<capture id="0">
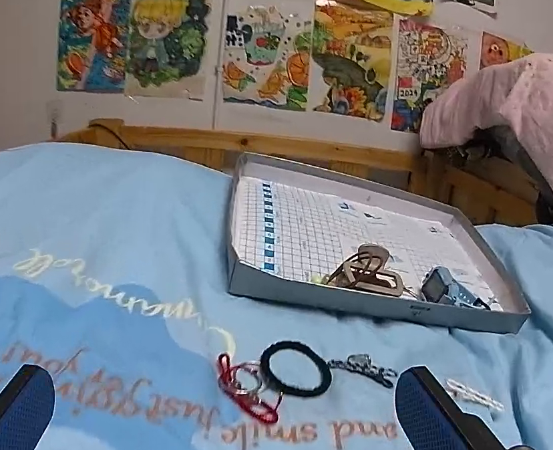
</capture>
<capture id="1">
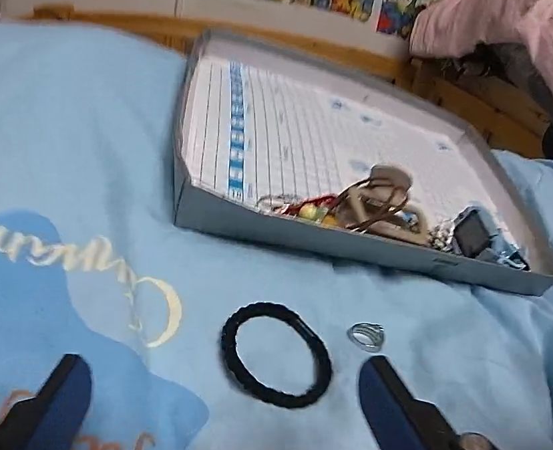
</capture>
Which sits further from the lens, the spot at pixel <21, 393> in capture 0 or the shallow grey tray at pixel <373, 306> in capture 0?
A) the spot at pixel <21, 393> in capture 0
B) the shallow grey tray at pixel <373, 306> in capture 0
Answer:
B) the shallow grey tray at pixel <373, 306> in capture 0
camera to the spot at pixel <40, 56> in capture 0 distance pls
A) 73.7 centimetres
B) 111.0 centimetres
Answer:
B) 111.0 centimetres
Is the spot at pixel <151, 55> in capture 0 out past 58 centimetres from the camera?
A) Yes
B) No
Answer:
A) Yes
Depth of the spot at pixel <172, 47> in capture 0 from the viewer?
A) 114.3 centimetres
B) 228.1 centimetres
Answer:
A) 114.3 centimetres
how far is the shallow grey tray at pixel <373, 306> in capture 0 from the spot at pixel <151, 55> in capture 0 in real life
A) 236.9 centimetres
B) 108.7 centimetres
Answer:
B) 108.7 centimetres
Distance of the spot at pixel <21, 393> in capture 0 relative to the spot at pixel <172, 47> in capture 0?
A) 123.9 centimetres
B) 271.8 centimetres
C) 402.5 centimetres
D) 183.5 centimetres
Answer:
A) 123.9 centimetres
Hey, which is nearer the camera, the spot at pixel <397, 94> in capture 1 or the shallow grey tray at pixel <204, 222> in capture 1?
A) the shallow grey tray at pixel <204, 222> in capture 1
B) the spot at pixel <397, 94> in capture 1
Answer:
A) the shallow grey tray at pixel <204, 222> in capture 1
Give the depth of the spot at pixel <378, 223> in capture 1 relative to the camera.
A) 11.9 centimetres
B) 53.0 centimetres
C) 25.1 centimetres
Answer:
C) 25.1 centimetres
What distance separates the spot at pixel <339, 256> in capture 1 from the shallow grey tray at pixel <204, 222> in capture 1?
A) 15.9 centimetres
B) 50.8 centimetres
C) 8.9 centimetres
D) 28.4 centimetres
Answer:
C) 8.9 centimetres
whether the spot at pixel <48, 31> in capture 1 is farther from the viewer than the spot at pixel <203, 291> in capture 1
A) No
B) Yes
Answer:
B) Yes
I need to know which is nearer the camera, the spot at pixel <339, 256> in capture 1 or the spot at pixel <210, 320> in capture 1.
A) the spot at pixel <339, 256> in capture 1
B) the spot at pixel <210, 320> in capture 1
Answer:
B) the spot at pixel <210, 320> in capture 1
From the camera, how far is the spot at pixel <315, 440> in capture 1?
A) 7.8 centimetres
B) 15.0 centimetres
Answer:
B) 15.0 centimetres
